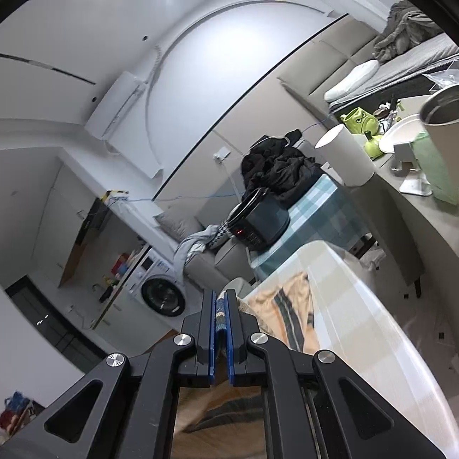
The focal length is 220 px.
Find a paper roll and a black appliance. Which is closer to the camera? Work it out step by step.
Paper roll: pixel (339, 149), depth: about 38.7 cm
Black appliance: pixel (259, 220), depth: about 99.8 cm
Comparison: 38.7 < 99.8
Closer: paper roll
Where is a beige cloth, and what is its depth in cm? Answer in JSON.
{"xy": [284, 317], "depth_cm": 39.9}
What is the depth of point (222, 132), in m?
2.403
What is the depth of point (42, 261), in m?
2.586
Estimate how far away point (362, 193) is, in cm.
41.8
